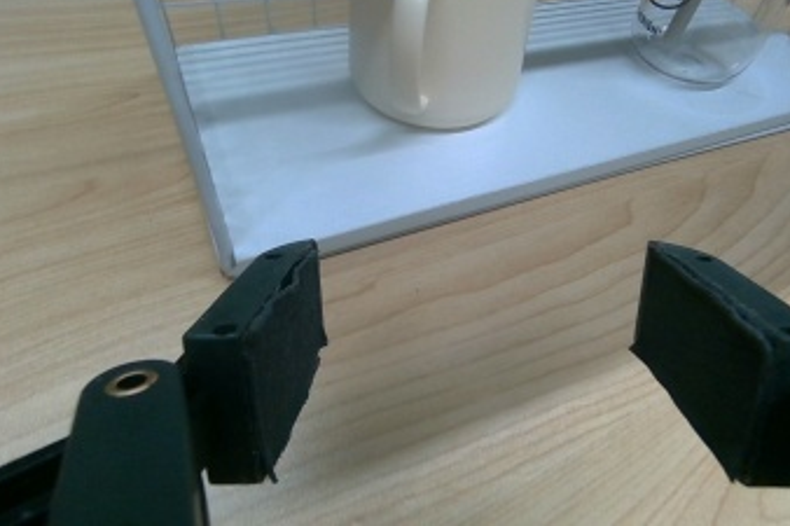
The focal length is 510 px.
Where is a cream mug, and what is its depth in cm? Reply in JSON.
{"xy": [442, 17], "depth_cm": 19.5}
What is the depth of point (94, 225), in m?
0.204
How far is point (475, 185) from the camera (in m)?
0.222
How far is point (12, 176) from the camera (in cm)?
21.5
